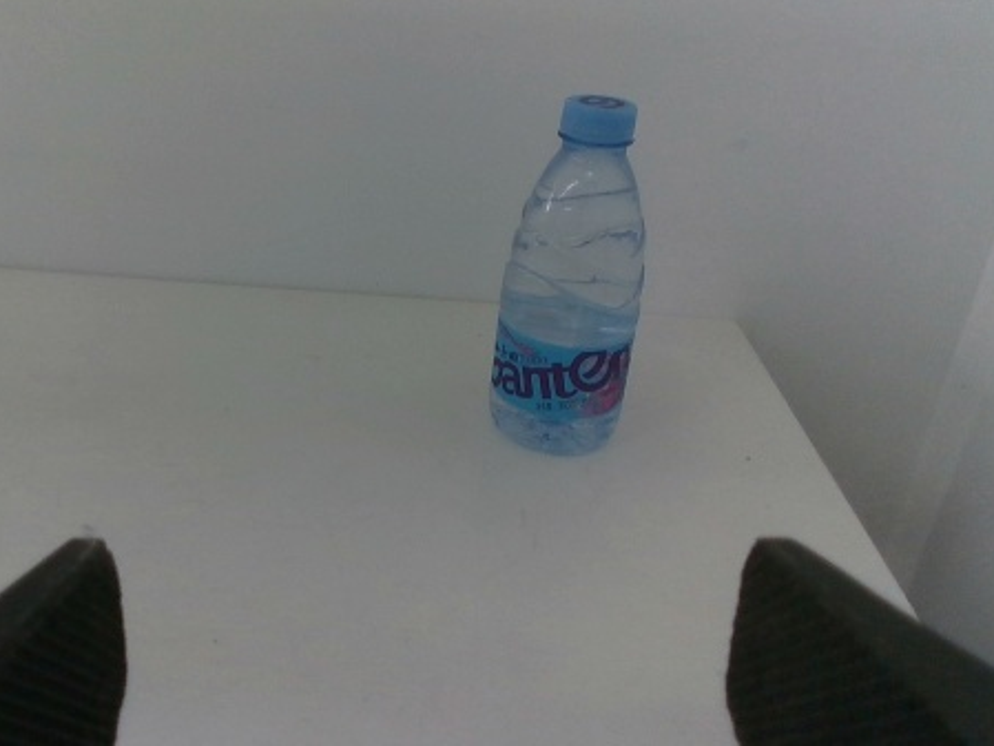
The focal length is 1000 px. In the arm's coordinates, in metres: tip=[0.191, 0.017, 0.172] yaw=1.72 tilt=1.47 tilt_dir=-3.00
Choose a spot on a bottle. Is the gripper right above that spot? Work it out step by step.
Bottle: pixel (570, 295)
Going straight down, the gripper lands: below the picture
Gap right in the picture ≈ 0.086 m
Gap up in the picture ≈ 0.320 m
Picture right, in the arm's axes = (cos(yaw), sin(yaw)) = (cos(1.72), sin(1.72)) = (-0.149, 0.989)
Picture up, in the arm's axes = (-sin(yaw), cos(yaw)) = (-0.989, -0.149)
Move = gap right × picture right + gap up × picture up = 0.086 × (-0.149, 0.989) + 0.320 × (-0.989, -0.149) = (-0.329, 0.037) m
New position = tip + move = (0.191, 0.017) + (-0.329, 0.037) = (-0.138, 0.054) m
Distance to move = √((-0.329)² + 0.037²) = 0.331 m
Lined up (within 0.02 m)? 0.331 ≥ 0.02, so no
